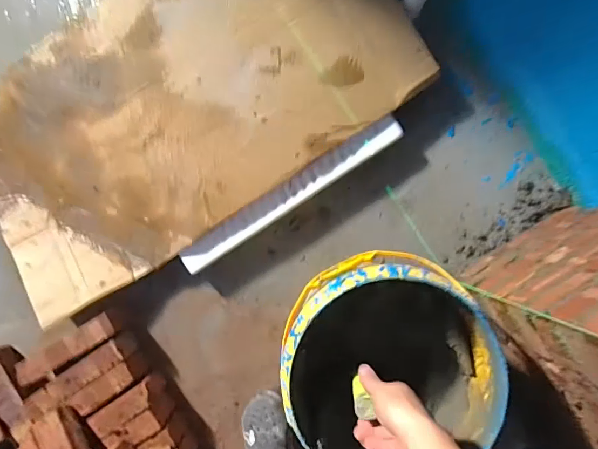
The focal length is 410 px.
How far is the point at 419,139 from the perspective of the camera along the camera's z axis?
91.3 centimetres

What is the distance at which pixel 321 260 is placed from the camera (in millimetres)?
922

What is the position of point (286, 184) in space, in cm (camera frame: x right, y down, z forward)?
(-2.6, -8.2, 85.5)

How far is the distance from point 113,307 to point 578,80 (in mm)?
980

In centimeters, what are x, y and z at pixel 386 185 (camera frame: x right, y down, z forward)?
(19.5, -8.6, 92.3)

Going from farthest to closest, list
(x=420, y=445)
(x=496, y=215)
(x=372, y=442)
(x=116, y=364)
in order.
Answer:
1. (x=496, y=215)
2. (x=116, y=364)
3. (x=372, y=442)
4. (x=420, y=445)

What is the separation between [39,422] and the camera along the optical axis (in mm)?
768

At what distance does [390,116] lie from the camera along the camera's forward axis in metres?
0.848

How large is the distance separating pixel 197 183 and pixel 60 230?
33.0 centimetres

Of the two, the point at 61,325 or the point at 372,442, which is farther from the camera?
the point at 61,325

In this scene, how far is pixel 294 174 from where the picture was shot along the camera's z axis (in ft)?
2.790

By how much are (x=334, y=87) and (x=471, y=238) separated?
44.2cm

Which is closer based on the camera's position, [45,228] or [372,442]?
[372,442]

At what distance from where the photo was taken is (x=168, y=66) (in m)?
0.843

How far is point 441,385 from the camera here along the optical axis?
726 millimetres

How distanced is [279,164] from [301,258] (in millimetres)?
220

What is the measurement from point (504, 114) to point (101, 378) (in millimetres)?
984

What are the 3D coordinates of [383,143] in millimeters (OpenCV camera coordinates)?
(174, -166, 853)

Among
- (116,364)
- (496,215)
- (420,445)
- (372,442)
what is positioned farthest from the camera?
(496,215)

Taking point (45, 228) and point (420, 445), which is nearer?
point (420, 445)

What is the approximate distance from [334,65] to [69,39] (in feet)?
1.813

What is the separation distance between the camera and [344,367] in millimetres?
728

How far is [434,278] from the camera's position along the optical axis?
597mm
